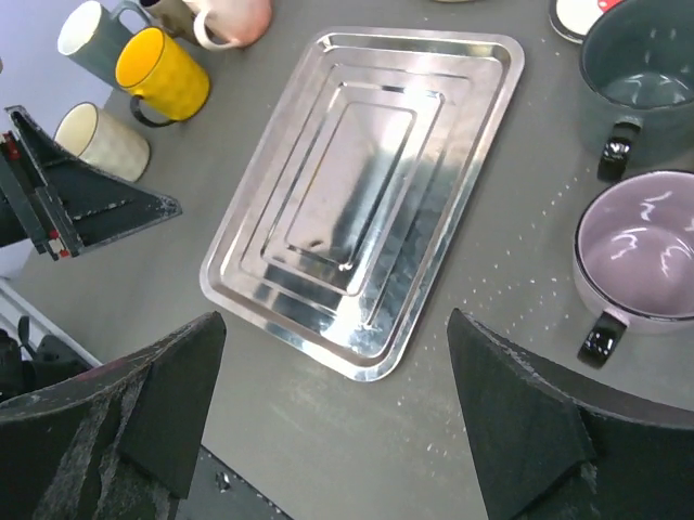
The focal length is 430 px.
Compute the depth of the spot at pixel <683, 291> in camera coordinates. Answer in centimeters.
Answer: Approx. 29.5 centimeters.
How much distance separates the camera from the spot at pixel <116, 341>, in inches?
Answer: Approx. 21.0 inches.
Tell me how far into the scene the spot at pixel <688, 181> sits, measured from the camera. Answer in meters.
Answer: Approx. 0.262 meters.
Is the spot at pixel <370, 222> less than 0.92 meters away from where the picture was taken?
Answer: Yes.
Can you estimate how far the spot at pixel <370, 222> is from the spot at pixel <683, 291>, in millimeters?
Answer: Approx. 253 millimeters.
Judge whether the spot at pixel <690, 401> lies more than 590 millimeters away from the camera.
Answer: No.
